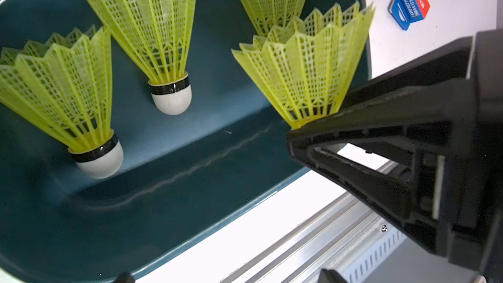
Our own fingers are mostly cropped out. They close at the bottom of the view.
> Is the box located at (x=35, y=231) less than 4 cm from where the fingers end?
no
